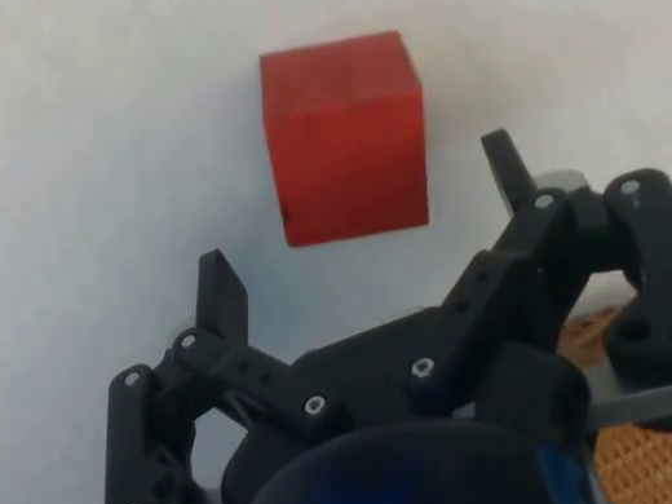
Input: I need the width of the cube at (345, 133).
Output: 0.047 metres
Input: What's your best estimate of how long the cube at (345, 133) is?
Output: 0.067 metres
Input: camera to the cube at (345, 133) distance pls
Output: 0.239 metres
